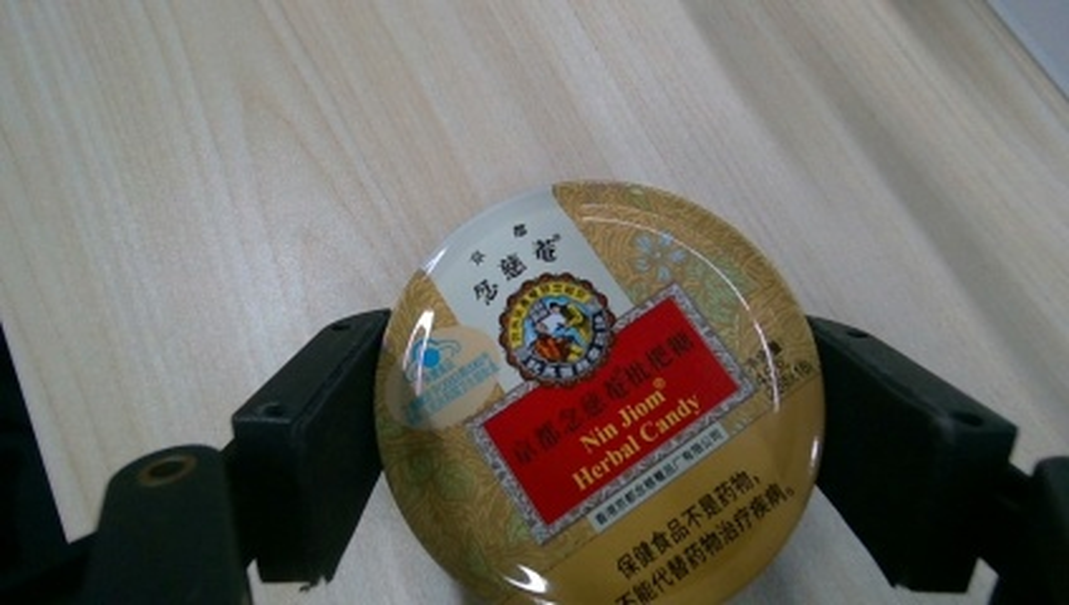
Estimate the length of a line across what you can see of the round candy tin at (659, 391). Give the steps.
Physical span ≈ 5.8 cm
Opposite edges: (376, 391), (820, 391)
Span in pixels = 820 - 376 = 444 px
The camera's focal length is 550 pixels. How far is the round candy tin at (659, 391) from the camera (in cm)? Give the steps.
Distance from the camera = focal length · physical span / span in pixels = 550 · 5.8 / 444 = 7.2 cm
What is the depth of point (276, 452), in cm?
6.1
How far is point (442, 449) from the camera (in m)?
0.070
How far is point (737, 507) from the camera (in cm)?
6.7
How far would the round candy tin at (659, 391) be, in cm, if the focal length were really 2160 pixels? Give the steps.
Distance from the camera = focal length · physical span / span in pixels = 2160 · 5.8 / 444 = 28.2 cm
